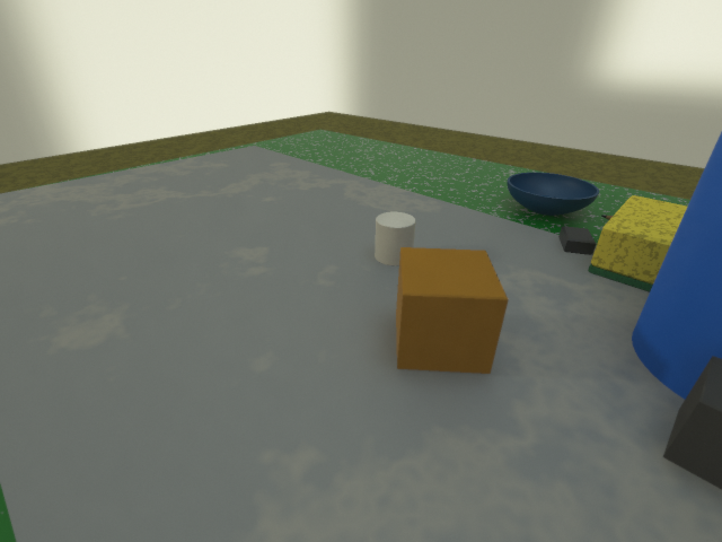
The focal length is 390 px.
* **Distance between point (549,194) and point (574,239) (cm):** 13cm
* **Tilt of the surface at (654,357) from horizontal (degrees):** 89°
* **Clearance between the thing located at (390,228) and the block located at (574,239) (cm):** 13cm
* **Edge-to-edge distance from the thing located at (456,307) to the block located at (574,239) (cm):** 13cm
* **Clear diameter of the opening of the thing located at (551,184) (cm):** 8cm
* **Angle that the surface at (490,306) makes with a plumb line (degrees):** 0°
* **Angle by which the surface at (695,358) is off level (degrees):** 89°
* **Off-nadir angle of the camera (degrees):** 59°
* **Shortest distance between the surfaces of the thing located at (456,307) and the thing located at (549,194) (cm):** 18cm
